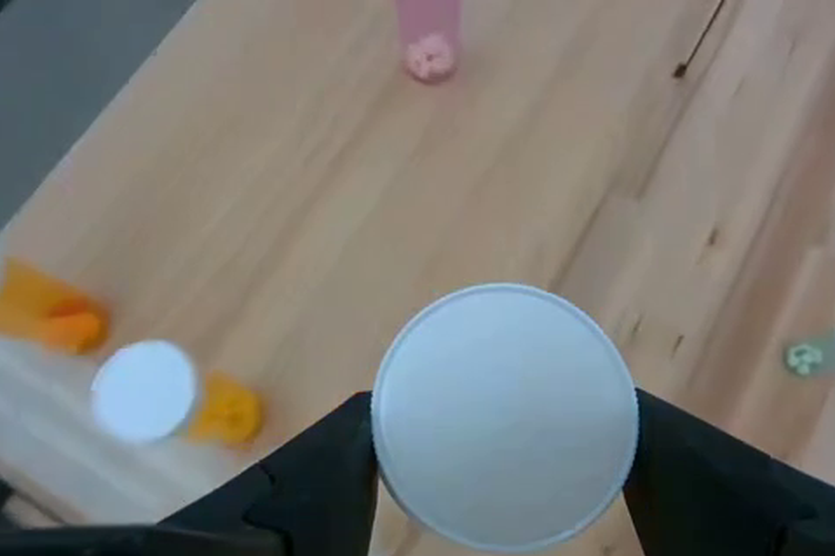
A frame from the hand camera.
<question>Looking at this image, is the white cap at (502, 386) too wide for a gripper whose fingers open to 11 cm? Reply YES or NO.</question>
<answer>NO.</answer>
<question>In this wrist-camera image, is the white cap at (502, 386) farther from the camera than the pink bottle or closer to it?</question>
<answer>closer</answer>
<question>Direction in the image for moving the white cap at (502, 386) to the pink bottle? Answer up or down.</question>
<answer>up</answer>
